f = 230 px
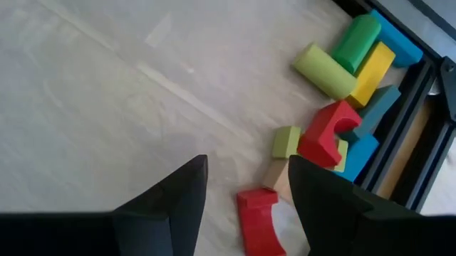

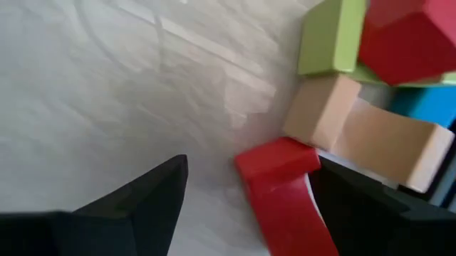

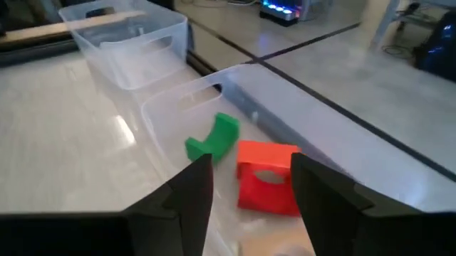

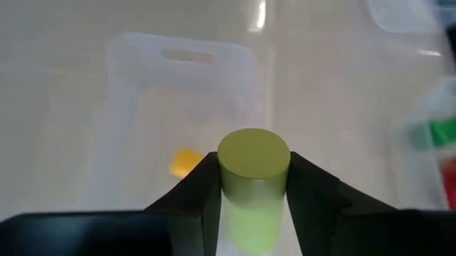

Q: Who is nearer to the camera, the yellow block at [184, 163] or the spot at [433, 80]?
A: the yellow block at [184, 163]
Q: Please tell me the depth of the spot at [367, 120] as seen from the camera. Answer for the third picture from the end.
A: 115 mm
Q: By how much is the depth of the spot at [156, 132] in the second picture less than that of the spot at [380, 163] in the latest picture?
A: 170 mm
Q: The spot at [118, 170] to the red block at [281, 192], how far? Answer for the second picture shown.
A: 78 mm
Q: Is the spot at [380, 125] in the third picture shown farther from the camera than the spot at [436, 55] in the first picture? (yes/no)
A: yes
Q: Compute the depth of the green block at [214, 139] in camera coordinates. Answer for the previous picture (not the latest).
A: 260 mm
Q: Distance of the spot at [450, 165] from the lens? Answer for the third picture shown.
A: 1342 mm
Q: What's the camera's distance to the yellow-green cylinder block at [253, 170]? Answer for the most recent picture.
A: 88 mm
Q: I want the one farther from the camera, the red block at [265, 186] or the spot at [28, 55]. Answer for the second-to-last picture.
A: the spot at [28, 55]
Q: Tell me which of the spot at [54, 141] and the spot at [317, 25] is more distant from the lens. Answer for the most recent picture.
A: the spot at [317, 25]
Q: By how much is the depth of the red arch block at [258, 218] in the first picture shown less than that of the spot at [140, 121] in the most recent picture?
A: 56 mm
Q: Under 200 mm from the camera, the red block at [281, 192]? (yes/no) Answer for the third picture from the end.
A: yes
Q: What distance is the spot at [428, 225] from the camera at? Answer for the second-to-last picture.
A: 40 mm
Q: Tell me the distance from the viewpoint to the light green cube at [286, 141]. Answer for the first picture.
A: 214 mm
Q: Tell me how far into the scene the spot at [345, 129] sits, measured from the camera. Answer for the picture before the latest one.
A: 216 mm
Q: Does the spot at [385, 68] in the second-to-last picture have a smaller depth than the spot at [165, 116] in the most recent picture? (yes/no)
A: no
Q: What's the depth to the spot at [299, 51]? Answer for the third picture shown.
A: 2323 mm
